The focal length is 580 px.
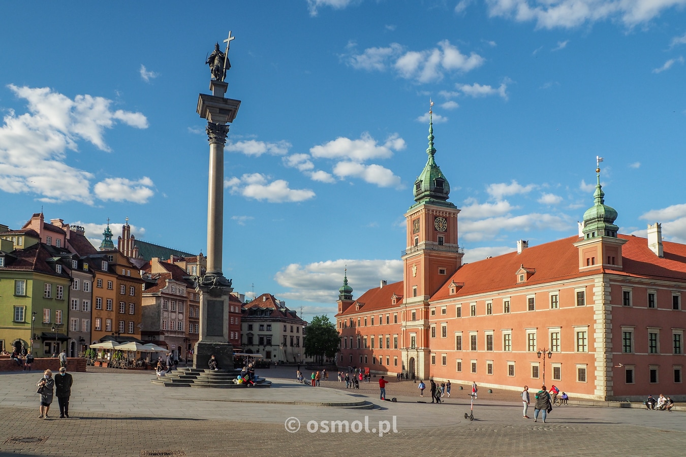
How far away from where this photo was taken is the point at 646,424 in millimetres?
30328

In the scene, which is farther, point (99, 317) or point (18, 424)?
point (99, 317)

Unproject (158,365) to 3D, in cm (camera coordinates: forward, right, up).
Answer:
(4706, -1496, -1113)

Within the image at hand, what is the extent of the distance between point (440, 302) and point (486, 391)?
20873mm

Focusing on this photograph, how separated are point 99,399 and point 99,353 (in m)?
42.3

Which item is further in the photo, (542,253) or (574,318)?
(542,253)

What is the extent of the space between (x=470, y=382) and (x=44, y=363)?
46119 mm

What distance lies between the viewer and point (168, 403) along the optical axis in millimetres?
26359

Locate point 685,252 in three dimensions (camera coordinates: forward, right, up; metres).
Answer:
(57.69, 34.03, -2.40)

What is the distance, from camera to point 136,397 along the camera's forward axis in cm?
2856

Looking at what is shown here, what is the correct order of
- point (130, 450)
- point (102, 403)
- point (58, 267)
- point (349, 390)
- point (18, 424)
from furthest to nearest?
point (58, 267), point (349, 390), point (102, 403), point (18, 424), point (130, 450)

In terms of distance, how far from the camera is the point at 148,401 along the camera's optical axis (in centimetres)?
2672

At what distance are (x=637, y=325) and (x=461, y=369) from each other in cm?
2551

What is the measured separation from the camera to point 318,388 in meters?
40.6

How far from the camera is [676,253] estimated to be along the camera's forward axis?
56938mm

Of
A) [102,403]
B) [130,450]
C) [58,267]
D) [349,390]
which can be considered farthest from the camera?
[58,267]

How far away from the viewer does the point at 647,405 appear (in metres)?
43.4

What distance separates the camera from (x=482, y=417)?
103 ft

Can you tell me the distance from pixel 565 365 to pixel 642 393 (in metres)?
6.47

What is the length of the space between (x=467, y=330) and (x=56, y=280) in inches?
1880

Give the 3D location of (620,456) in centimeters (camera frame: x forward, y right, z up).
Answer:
(1831, 875, -718)

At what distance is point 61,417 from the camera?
20594 mm

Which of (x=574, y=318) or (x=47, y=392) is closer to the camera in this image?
(x=47, y=392)
